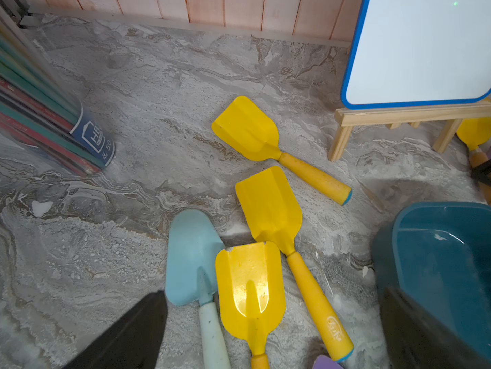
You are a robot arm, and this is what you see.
Q: Relative to my fingertips, how far to the side is the blue shovel? A rough figure will do.
A: 9 cm to the left
Q: Estimate how much forward motion is left before the fingertips draw level with the blue shovel. A rough figure will do.
A: 13 cm
